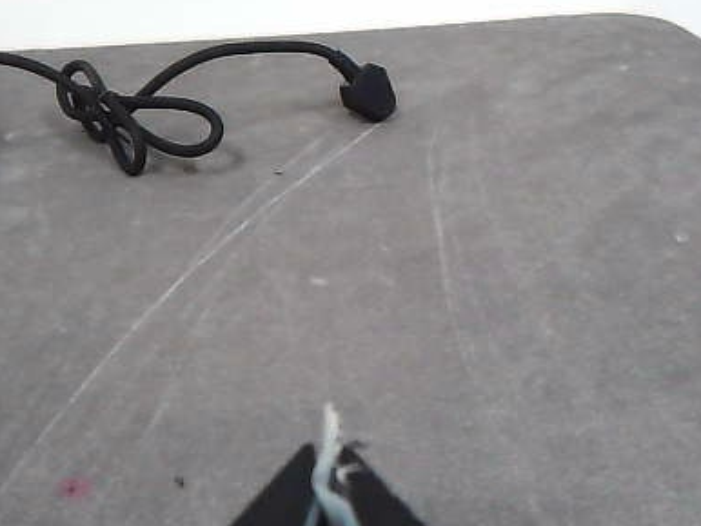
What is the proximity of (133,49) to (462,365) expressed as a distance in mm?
486

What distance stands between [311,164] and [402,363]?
0.670 ft

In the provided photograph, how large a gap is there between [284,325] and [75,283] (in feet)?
0.354

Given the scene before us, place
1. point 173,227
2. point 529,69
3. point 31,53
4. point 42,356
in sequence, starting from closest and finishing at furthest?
1. point 42,356
2. point 173,227
3. point 529,69
4. point 31,53

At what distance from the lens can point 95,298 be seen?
37.8 cm

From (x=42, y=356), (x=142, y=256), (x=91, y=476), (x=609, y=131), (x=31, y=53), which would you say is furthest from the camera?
(x=31, y=53)

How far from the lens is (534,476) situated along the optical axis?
0.282 metres

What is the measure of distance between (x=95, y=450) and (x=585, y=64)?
20.08 inches

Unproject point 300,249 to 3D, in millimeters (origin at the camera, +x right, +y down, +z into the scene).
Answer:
(-25, -7, 416)

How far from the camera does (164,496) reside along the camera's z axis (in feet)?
0.901

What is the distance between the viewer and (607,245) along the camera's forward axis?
1.366ft

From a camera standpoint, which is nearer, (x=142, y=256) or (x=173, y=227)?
(x=142, y=256)

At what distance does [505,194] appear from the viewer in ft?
1.529

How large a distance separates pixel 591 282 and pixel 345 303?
0.116 meters

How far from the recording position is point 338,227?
17.19 inches

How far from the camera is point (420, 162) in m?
0.507

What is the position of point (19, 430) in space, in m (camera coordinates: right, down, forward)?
(-0.124, 0.063, 0.302)

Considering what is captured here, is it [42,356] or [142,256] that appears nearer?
[42,356]

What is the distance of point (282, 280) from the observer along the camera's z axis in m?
0.392

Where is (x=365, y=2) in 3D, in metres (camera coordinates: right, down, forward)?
(0.013, -0.228, 0.731)

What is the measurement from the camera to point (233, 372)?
33.1cm

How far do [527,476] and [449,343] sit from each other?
7.9 centimetres

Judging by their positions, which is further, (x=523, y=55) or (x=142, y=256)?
(x=523, y=55)
